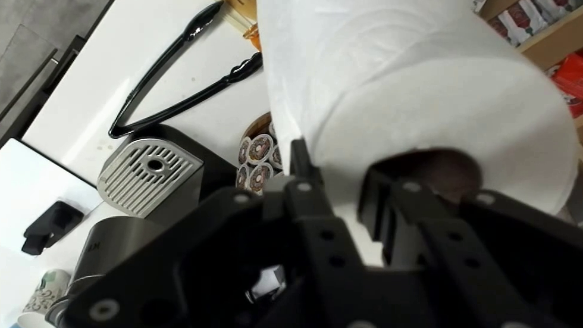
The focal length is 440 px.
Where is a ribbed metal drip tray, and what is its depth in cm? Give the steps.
Position in the image: (149, 167)
Edges: (122, 146), (167, 196)
Size in pixels = sqrt((167 - 122)^2 + (196 - 146)^2) = 67 px
True size ≈ 12.0 cm
Distance = focal length * true size / size in pixels = 440 * 12.0 / 67 = 78.8 cm
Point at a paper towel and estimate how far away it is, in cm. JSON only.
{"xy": [398, 79], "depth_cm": 13.0}
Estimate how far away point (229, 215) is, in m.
0.115
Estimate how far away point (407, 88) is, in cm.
13.2
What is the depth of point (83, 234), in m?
0.905
